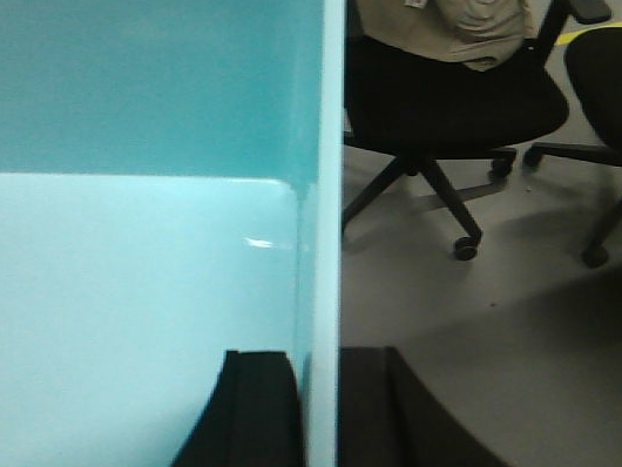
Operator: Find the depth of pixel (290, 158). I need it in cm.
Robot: 25.6
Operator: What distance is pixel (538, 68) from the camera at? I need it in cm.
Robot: 133.2
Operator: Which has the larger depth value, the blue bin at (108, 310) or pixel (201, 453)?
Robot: blue bin at (108, 310)
